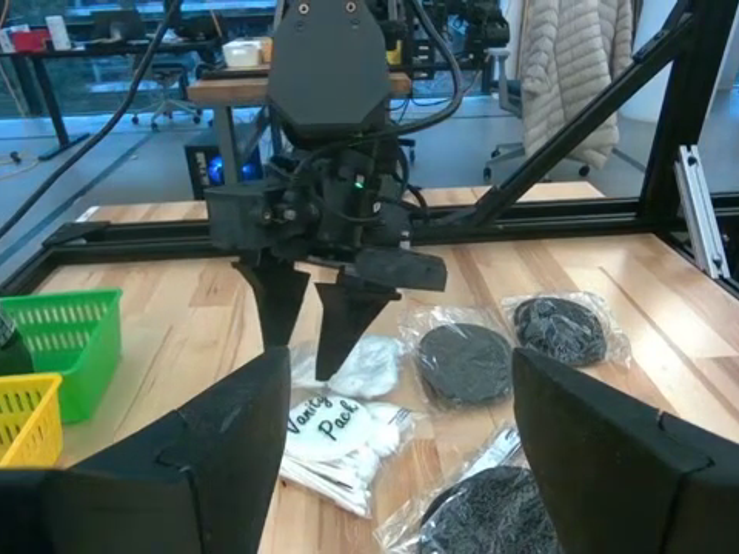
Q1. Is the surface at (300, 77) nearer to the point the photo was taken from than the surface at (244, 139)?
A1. yep

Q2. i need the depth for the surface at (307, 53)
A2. 25 cm

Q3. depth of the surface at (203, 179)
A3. 246 cm

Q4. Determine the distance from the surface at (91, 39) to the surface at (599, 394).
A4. 453 cm

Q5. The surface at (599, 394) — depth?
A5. 8 cm

